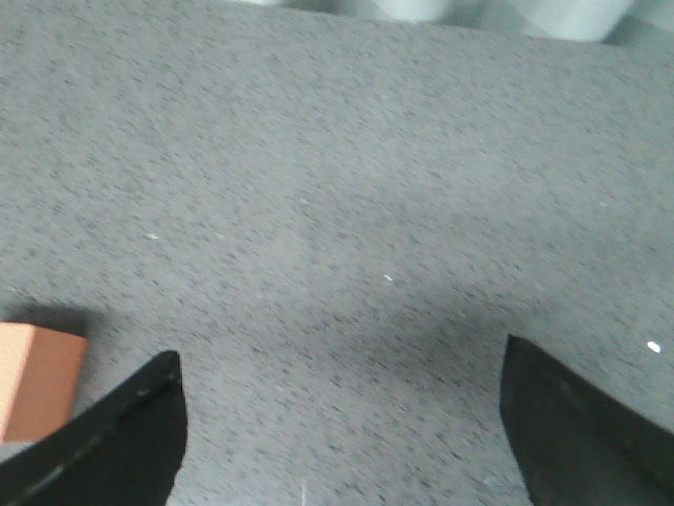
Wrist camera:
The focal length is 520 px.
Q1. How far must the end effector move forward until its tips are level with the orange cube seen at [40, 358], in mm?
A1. 137

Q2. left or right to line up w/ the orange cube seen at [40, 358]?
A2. left

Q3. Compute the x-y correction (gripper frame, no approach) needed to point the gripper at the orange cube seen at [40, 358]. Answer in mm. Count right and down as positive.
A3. -158, 84

